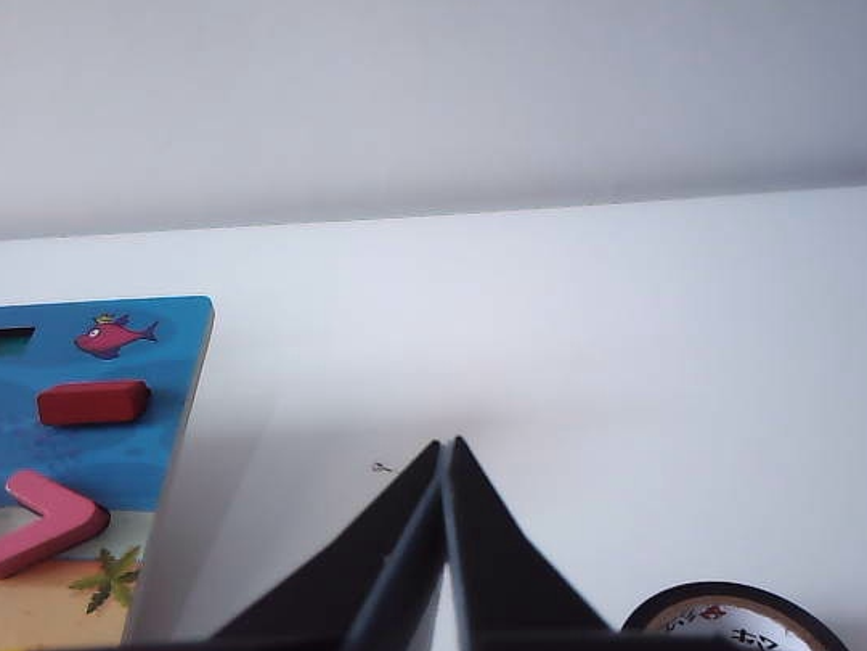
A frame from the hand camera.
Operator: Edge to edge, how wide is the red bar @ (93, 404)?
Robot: 0.015 m
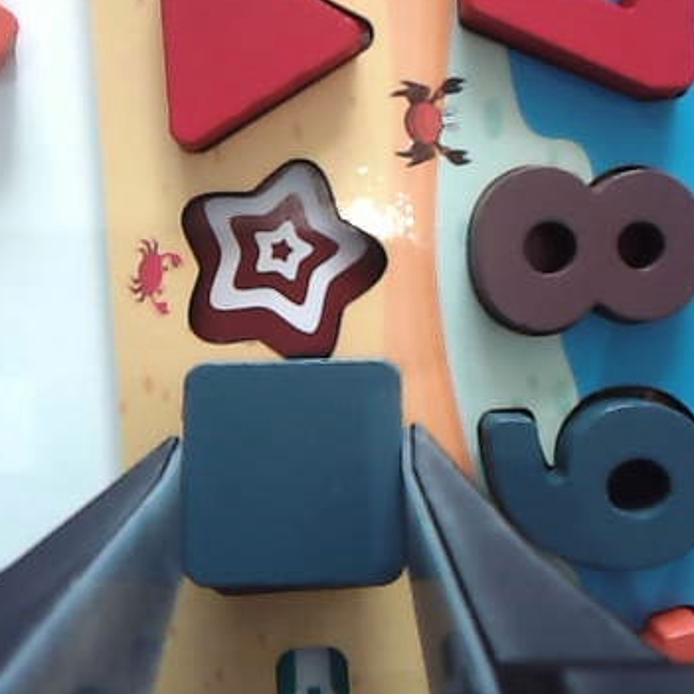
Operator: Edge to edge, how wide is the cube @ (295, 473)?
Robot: 0.028 m
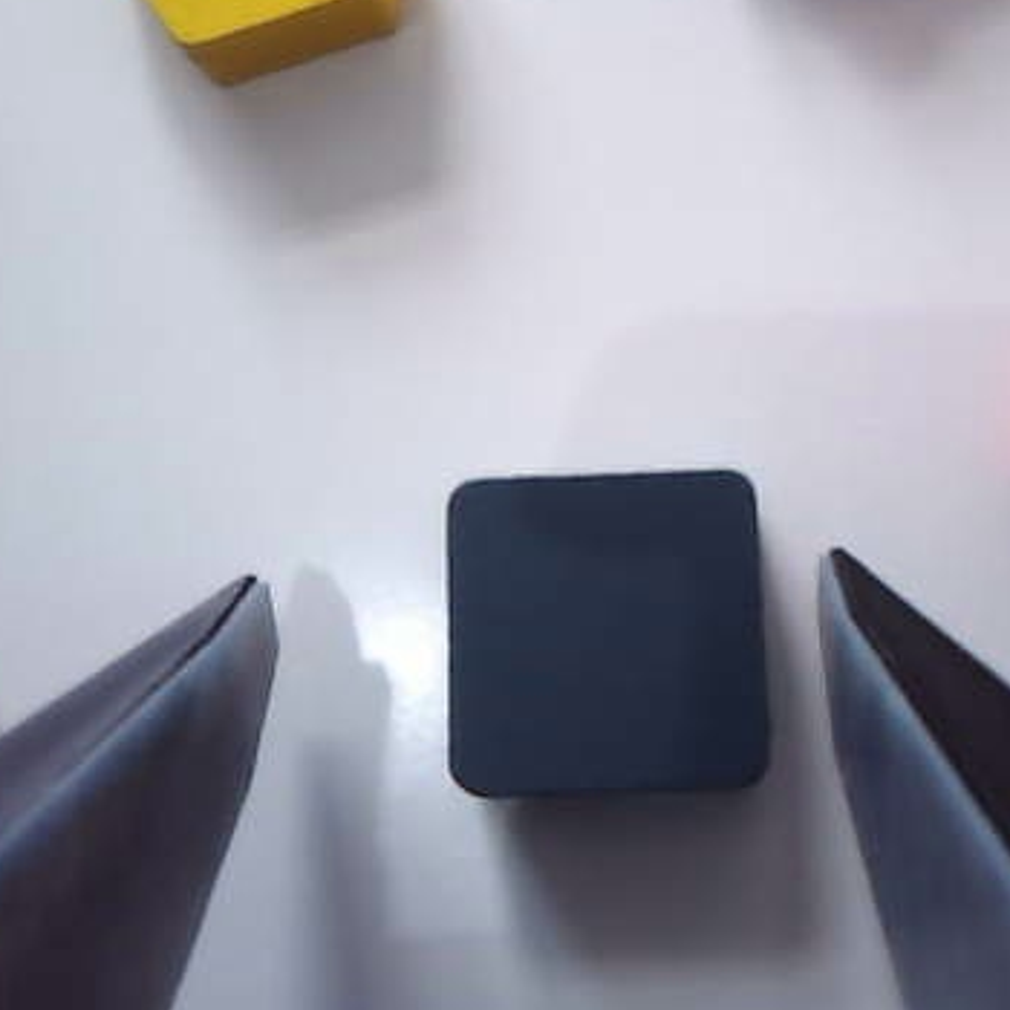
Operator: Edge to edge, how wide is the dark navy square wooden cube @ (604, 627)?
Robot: 0.033 m
